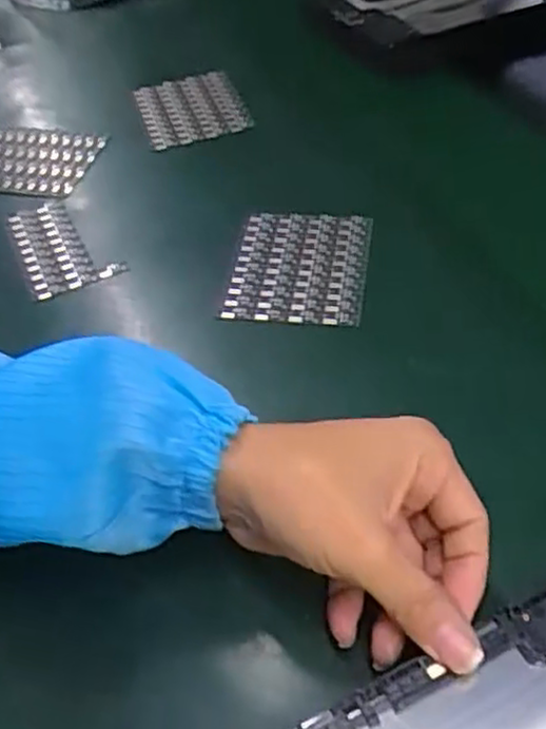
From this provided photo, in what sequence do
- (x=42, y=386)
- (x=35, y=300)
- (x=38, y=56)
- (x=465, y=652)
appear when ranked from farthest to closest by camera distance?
(x=38, y=56), (x=35, y=300), (x=42, y=386), (x=465, y=652)

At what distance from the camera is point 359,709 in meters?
0.270

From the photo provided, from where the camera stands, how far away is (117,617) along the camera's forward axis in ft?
1.075

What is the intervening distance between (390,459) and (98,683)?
0.495ft

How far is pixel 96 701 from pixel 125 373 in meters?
0.133

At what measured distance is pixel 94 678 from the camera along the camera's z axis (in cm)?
31.5

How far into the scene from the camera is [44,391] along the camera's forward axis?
298 mm

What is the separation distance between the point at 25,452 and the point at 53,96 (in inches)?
26.64

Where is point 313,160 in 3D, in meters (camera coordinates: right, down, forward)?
(0.031, -0.156, 0.585)

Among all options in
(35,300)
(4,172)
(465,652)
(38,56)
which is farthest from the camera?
(38,56)

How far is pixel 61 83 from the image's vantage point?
0.843 m

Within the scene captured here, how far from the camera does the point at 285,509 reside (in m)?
0.277

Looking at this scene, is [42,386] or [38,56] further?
[38,56]

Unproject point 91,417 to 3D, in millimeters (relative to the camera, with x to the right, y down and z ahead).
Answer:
(-67, 19, 281)

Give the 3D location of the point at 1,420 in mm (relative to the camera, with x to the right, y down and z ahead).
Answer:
(-107, 22, 300)

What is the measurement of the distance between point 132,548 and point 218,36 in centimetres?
71.9

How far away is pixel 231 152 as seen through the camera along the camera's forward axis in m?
0.600

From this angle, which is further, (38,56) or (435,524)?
(38,56)

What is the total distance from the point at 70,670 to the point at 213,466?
11.4cm

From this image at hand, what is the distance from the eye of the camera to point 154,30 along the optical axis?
86.6cm

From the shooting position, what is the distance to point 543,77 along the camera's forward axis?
686 millimetres

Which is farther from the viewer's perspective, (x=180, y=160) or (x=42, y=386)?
(x=180, y=160)

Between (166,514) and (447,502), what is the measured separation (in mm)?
109
